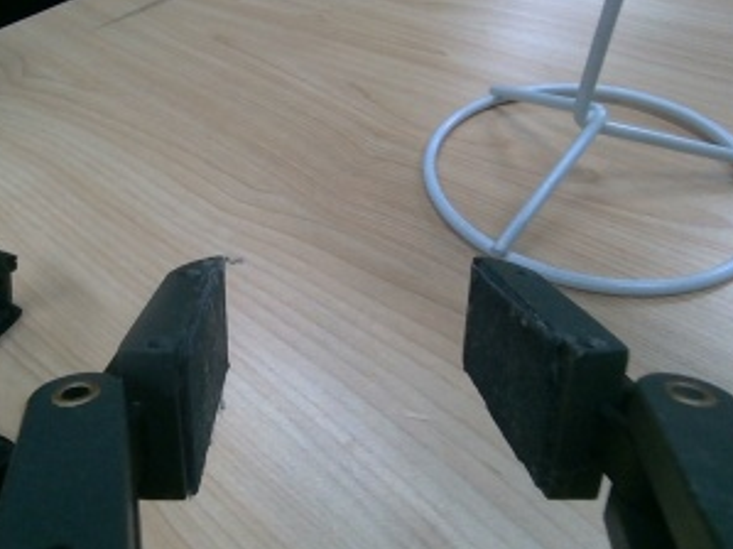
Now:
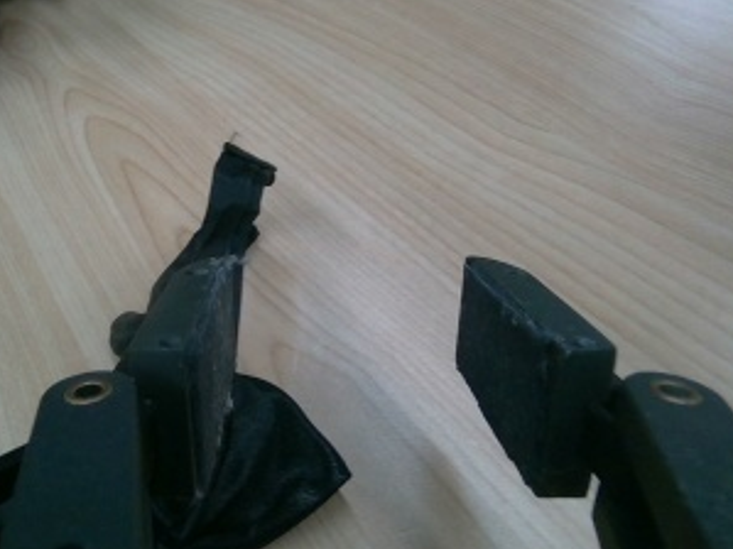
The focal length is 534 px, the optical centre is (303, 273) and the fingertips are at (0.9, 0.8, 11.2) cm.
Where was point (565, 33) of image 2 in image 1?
[299, 110]
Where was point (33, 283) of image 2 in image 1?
out of view
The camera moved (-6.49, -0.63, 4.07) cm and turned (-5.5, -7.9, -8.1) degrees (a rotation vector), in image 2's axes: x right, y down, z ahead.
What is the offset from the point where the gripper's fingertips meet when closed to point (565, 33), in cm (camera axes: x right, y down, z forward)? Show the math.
Same point in image 1: (299, 110)
Lens distortion: small
Without the rotation = (299, 110) rotated by (5.5, 7.9, 8.1) degrees = (402, 56)
Parallax in x = 402 - 565 = -163 px
Pixels from centre = 402 - 303 = 99 px
Depth = (focal length × move right - pixels from centre × move ahead) / parallax = (534 × (-6.49) - 99 × 4.07) / (-163) = (-3465.66 - 402.93) / (-163) = -3868.59 / (-163) = 23.7 cm
Right of the camera ≈ 11.7 cm
Down from the camera ≈ -10.8 cm
From the fingertips = (right, down, depth) - fingertips = (11.7, -10.8, 23.7) - (0.9, 0.8, 11.2) = (10.8, -11.6, 12.5) cm
Is that point where the fingertips would close? no
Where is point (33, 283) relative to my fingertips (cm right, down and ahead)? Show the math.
Same point in image 1: out of view, so can't triangulate
Estimated depth ≈ 17.9 cm
Right of the camera = (x - centre x) × depth / focal length = (33 - 303) × 17.9 / 534 = -9.1 cm
Down from the camera = (y - centre y) × depth / focal length = (283 - 273) × 17.9 / 534 = 0.3 cm
From the fingertips = (right, down, depth) - fingertips = (-9.1, 0.3, 17.9) - (0.9, 0.8, 11.2) = (-10.0, -0.5, 6.7) cm
Is that point where the fingertips would close? no
